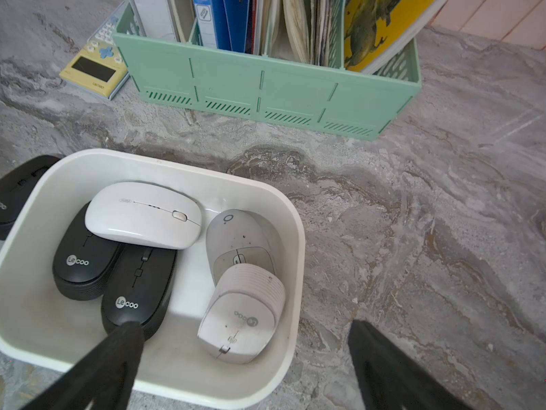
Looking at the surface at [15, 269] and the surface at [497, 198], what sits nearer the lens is the surface at [15, 269].
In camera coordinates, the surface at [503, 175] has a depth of 13.7 inches.
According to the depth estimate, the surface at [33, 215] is 7.1 inches from the camera.
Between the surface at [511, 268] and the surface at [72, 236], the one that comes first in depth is the surface at [72, 236].
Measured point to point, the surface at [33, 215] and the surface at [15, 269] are 1.7 inches apart.
